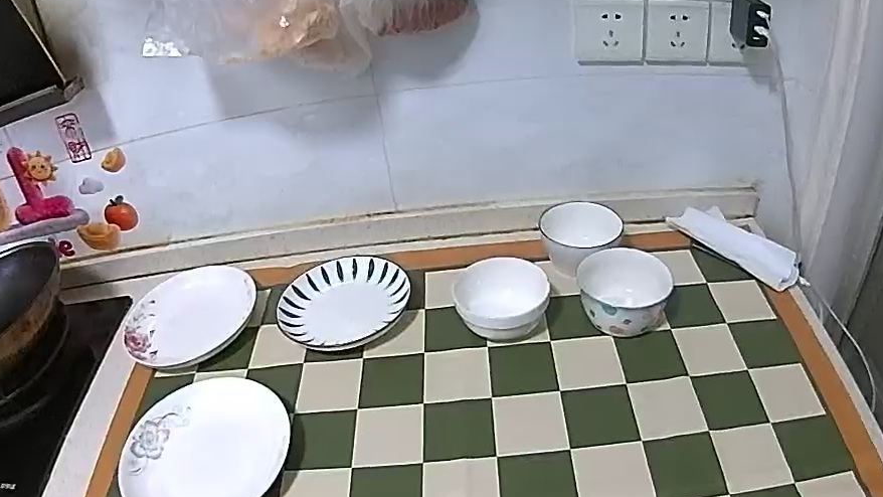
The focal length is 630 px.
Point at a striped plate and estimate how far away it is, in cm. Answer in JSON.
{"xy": [346, 302], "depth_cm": 83.7}
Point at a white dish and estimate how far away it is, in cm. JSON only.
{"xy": [206, 452], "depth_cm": 66.8}
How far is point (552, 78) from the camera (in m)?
0.772
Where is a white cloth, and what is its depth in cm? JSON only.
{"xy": [776, 266], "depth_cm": 77.2}
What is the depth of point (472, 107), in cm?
80.2
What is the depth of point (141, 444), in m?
0.662
